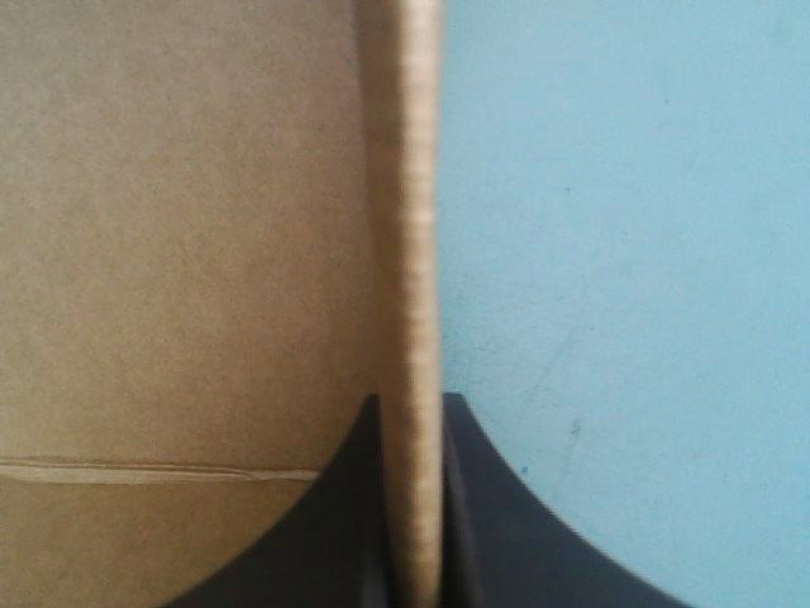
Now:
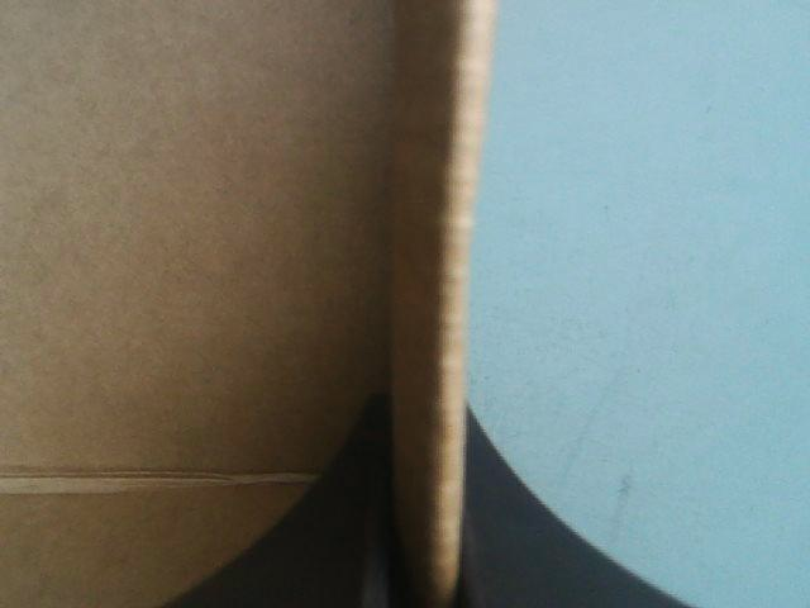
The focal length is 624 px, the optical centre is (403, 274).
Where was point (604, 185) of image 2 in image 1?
[565, 170]
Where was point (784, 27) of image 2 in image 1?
[742, 26]
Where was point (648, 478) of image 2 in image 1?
[598, 422]
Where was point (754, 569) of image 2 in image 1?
[698, 509]
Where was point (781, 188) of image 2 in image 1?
[735, 170]
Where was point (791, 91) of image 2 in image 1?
[748, 84]
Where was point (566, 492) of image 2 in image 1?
[522, 430]
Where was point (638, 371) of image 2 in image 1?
[592, 330]
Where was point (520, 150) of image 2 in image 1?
[491, 142]
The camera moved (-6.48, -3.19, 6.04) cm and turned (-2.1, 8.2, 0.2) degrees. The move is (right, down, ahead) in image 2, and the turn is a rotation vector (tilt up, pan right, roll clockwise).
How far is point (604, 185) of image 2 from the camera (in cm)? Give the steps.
Same point in image 1: (565, 170)
Lens distortion: small
With the camera's turn undone = (565, 170) rotated by (2.1, -8.2, -0.2) degrees = (473, 149)
Shift in x = 473 - 604 = -131 px
Pixels from centre = 473 - 403 = 70 px
Depth = (focal length · move right - pixels from centre · move ahead) / shift = (624 · (-6.48) - 70 · 6.04) / (-131) = (-4043.52 - 422.8) / (-131) = -4466.32 / (-131) = 34.1 cm
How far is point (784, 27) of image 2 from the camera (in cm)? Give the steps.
Same point in image 1: (742, 26)
Lens distortion: small
With the camera's turn undone = (742, 26) rotated by (2.1, -8.2, -0.2) degrees = (637, 15)
Shift in x = 637 - 784 = -147 px
Pixels from centre = 637 - 403 = 234 px
Depth = (focal length · move right - pixels from centre · move ahead) / shift = (624 · (-6.48) - 234 · 6.04) / (-147) = (-4043.52 - 1413.36) / (-147) = -5456.88 / (-147) = 37.1 cm
